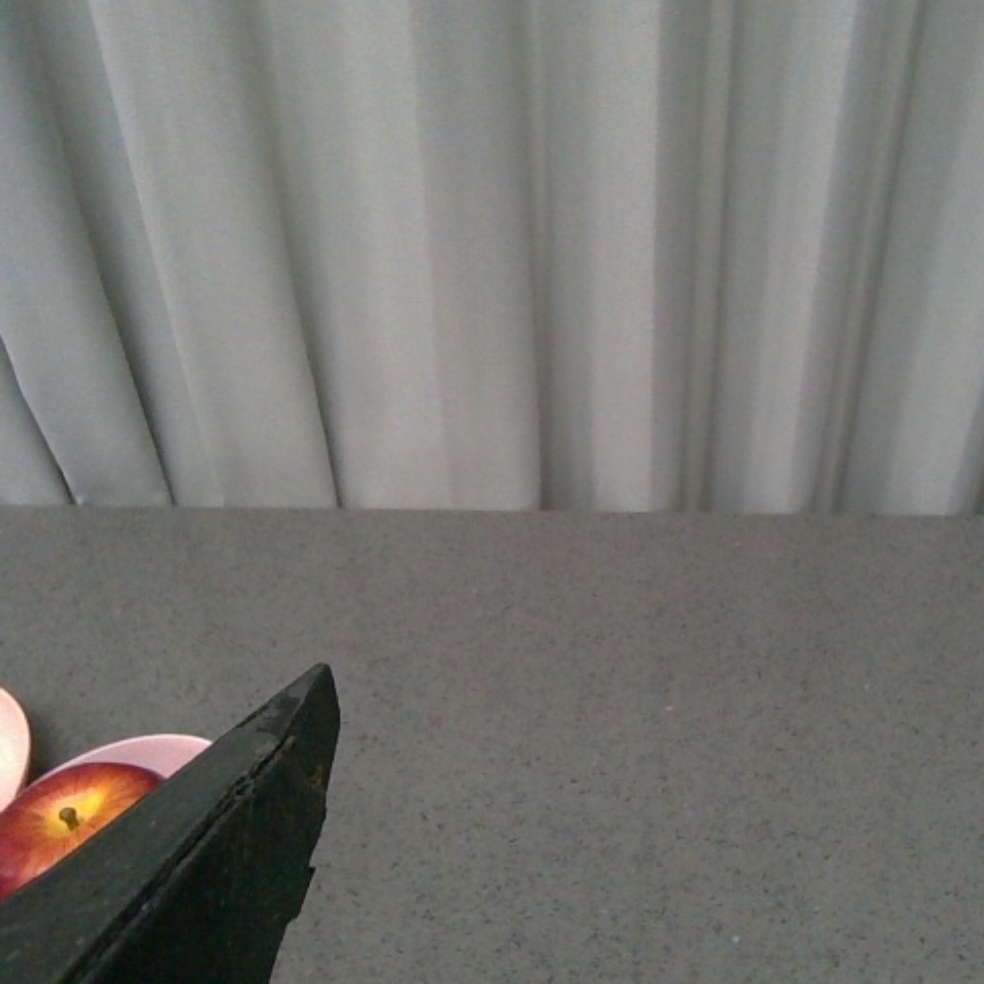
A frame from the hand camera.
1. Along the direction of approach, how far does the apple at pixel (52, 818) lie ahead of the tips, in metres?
About 0.157 metres.
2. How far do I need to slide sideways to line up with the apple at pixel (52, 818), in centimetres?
Left by 24.1 centimetres.
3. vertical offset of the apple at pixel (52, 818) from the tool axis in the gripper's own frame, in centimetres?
Down by 22.4 centimetres.
